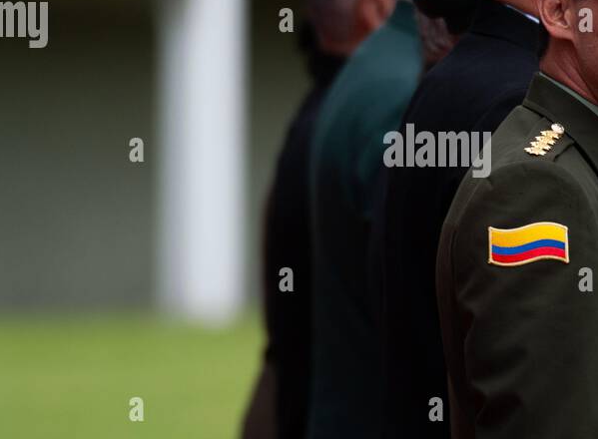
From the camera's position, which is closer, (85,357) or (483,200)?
(483,200)

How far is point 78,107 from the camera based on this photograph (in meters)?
22.1

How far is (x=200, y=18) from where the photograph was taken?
19.3 metres

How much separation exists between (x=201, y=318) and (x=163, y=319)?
386mm

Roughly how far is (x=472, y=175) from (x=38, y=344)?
1474 centimetres

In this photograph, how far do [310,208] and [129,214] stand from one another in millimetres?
18384

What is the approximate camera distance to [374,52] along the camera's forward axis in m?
3.97

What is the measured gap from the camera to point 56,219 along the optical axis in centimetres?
2227

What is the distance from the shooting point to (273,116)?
2223 cm

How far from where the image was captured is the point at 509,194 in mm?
2651

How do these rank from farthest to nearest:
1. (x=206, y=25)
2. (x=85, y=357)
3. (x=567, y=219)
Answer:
(x=206, y=25)
(x=85, y=357)
(x=567, y=219)

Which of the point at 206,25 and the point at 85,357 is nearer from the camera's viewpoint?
the point at 85,357

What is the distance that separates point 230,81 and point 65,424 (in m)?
6.82

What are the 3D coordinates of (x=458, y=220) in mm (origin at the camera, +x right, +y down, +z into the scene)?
(216, 2, 2693)

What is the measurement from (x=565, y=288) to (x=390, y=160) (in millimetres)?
871

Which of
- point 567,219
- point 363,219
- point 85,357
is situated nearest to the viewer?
point 567,219

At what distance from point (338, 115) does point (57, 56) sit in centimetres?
1836

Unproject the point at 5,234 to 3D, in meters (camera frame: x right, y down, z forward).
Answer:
(-3.21, 0.17, 22.15)

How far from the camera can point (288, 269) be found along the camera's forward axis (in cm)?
443

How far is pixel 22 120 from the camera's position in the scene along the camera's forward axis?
2205 cm

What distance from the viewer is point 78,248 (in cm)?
2240

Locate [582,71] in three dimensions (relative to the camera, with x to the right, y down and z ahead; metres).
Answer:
(0.40, -0.21, 2.79)
